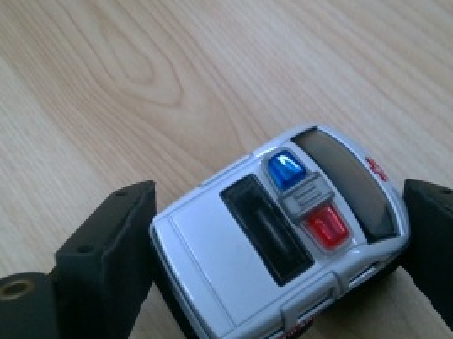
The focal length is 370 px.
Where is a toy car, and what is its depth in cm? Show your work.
Location: (288, 228)
Opposite edges: (181, 304), (380, 168)
Size in the image = √((380 − 181)² + (304 − 168)²) = 241 px
Actual size ≈ 5.2 cm
Depth = focal length × actual size / size in the image = 370 × 5.2 / 241 = 8.0 cm
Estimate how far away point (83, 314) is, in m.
0.07
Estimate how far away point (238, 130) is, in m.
0.12
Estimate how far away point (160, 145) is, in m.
0.12
